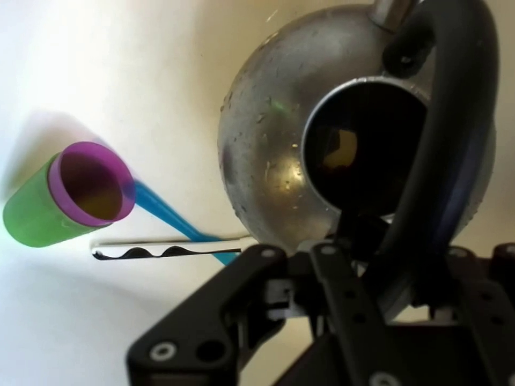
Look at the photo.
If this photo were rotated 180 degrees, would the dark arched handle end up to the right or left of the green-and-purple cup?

left

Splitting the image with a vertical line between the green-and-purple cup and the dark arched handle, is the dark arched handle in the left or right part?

right

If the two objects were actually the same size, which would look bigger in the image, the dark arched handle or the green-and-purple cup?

the dark arched handle

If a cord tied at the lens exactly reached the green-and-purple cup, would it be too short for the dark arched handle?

no

